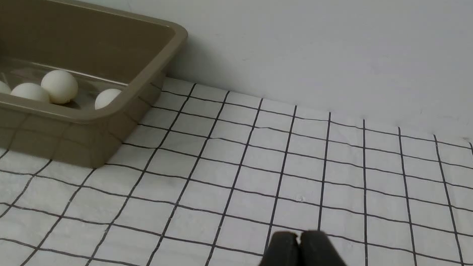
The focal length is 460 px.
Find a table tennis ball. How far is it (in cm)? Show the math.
Location: (58, 82)
Endpoints: (51, 71), (69, 100)
Size in pixels = sqrt((69 - 51)^2 + (100 - 71)^2) = 34 px
Real size: about 4.0 cm
Distance = focal length * real size / size in pixels = 460 * 4.0 / 34 = 54.1 cm
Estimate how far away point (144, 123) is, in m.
0.56
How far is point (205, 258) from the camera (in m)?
0.41
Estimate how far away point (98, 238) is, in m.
0.41
